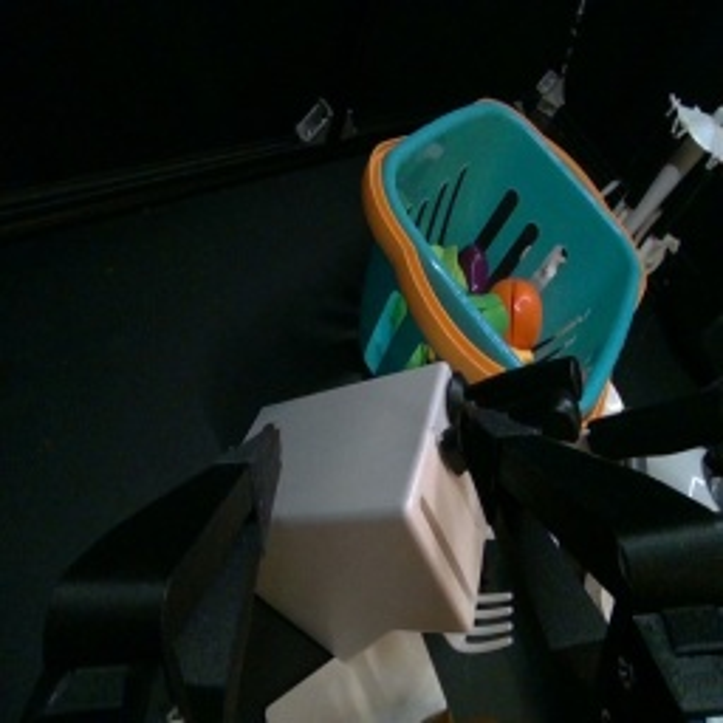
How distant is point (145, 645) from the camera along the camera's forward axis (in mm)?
68

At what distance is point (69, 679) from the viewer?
0.223ft

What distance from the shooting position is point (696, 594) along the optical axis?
72mm

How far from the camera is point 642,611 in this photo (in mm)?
71

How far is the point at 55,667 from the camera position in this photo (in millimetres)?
68

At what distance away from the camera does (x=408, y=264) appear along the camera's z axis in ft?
0.941

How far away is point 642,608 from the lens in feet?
0.234

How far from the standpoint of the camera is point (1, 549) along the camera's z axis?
0.256m

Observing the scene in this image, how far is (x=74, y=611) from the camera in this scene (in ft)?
0.226
